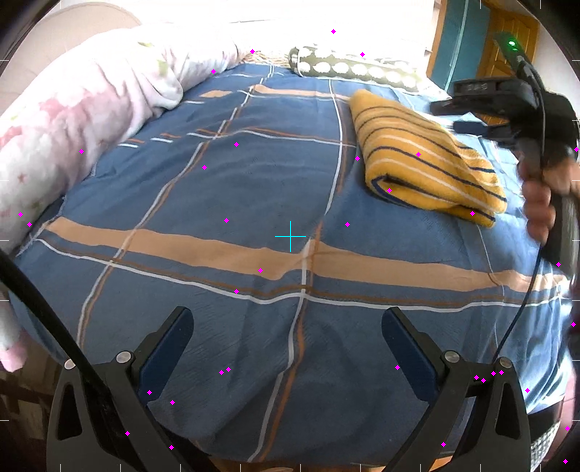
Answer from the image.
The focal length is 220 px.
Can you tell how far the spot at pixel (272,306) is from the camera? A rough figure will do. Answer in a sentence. Its depth is about 15 cm.
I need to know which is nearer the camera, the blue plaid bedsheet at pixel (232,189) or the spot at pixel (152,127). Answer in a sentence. The blue plaid bedsheet at pixel (232,189) is closer to the camera.
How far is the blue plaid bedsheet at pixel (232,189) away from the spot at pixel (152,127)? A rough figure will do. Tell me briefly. Estimated: 25 cm.
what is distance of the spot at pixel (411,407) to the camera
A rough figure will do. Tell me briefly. Roughly 11 cm.
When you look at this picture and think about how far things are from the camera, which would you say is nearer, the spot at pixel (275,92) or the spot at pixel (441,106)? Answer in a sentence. The spot at pixel (441,106) is nearer.
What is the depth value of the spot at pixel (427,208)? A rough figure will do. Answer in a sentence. The spot at pixel (427,208) sits about 21 cm away.
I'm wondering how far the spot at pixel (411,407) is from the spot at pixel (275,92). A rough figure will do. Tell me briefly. Just about 54 cm.
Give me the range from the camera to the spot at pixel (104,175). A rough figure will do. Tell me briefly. Depth: 23 cm.
